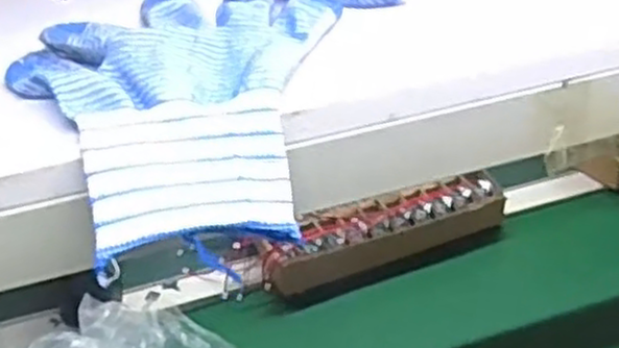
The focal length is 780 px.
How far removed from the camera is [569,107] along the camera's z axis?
366mm

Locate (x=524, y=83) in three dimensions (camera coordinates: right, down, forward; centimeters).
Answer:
(9.7, -4.1, 35.0)

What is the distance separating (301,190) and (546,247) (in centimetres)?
72.1

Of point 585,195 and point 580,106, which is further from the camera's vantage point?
point 585,195

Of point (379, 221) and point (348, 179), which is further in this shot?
point (379, 221)

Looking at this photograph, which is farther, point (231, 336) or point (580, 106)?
point (231, 336)

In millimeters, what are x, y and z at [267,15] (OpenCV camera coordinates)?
(-20, -75, 364)

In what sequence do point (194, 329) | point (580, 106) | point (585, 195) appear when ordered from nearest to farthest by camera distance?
1. point (580, 106)
2. point (194, 329)
3. point (585, 195)

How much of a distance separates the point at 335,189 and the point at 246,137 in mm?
82

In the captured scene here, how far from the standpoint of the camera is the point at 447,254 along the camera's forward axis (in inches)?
38.11

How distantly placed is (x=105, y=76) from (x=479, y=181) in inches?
28.38

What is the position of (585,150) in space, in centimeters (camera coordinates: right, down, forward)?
(13.3, -1.1, 37.5)

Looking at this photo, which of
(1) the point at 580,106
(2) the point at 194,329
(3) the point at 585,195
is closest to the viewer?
(1) the point at 580,106

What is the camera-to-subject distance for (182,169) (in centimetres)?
29.8

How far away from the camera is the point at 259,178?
0.989 feet

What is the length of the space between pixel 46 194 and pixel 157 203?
0.04m

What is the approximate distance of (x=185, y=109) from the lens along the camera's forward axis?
0.31 m

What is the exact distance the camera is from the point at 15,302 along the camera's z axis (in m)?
0.92

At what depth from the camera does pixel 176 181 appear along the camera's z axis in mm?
297

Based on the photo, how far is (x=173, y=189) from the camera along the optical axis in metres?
0.29

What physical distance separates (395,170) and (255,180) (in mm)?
98

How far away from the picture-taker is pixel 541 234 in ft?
3.29

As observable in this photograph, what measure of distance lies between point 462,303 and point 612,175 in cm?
26.6
